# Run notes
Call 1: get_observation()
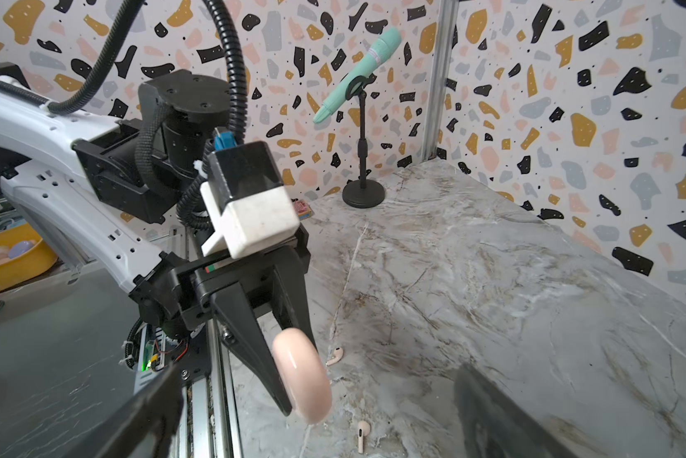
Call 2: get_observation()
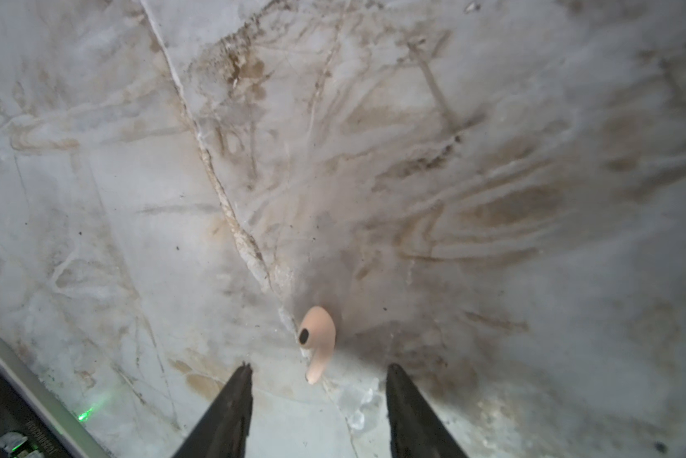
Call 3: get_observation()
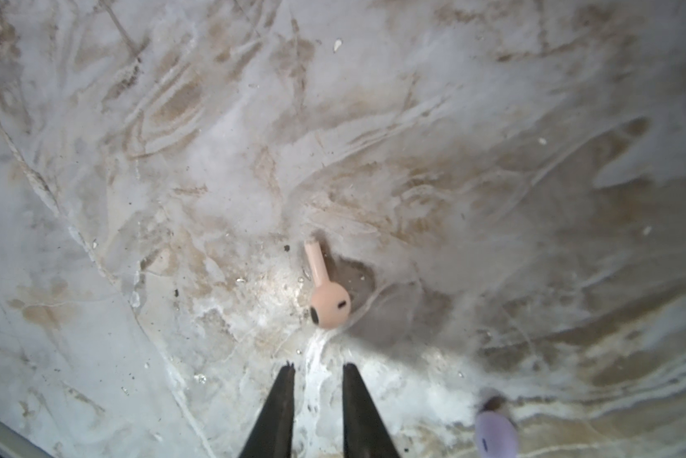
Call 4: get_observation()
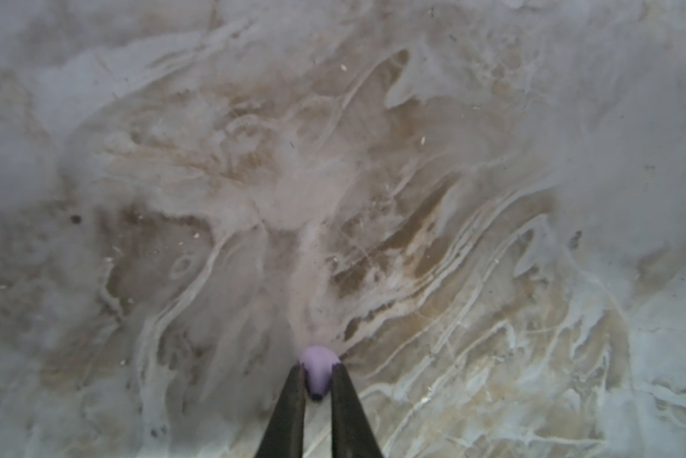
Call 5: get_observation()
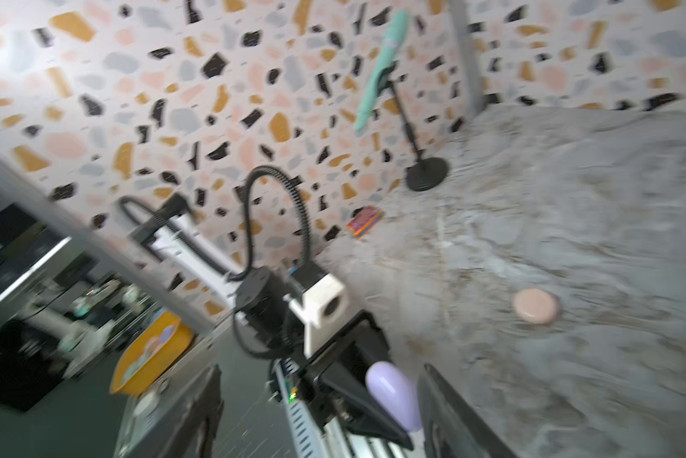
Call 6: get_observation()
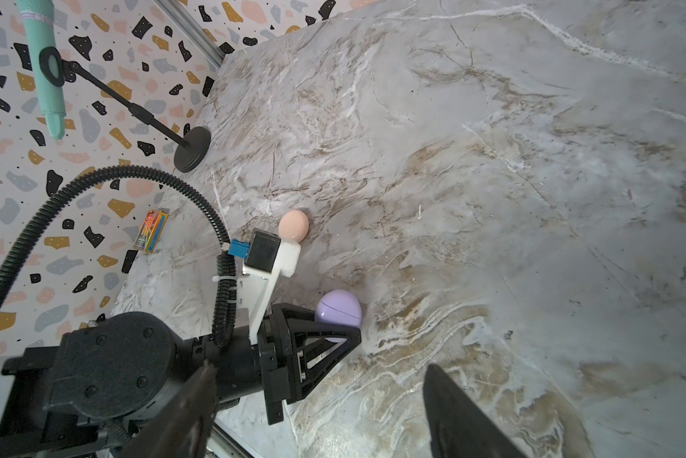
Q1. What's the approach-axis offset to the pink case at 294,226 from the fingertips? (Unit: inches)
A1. 11.7 inches

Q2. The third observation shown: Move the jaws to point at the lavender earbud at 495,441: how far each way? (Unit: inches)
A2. right 2.5 inches; down 0.8 inches

